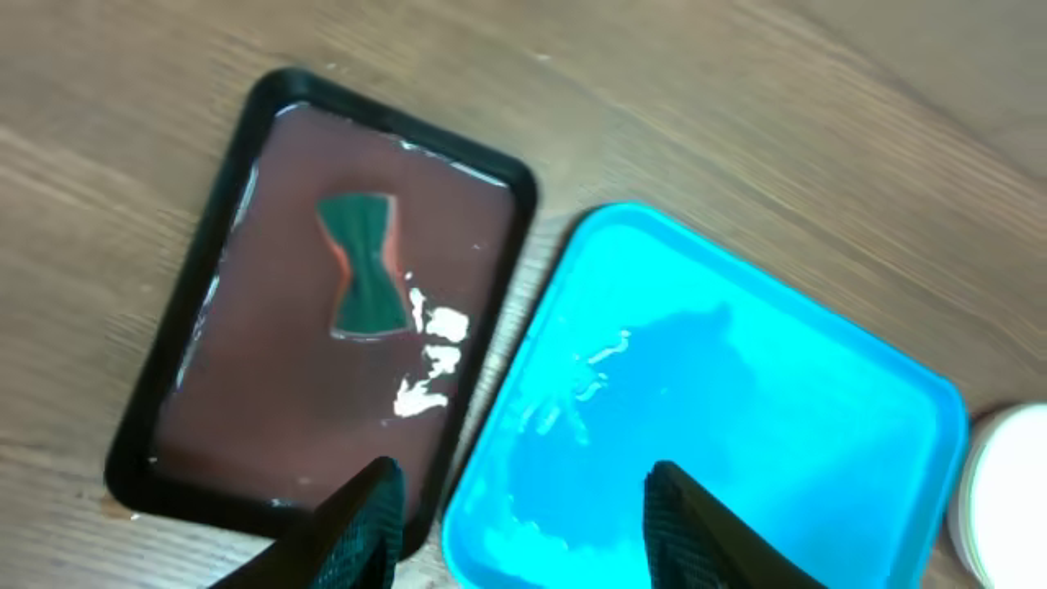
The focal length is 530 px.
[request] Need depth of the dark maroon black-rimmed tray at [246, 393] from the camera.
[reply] Estimated at 33.8 centimeters.
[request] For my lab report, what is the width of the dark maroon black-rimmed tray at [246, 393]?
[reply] It's about 19.8 centimeters across.
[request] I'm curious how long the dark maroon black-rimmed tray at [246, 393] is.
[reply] Somewhere around 29.2 centimeters.
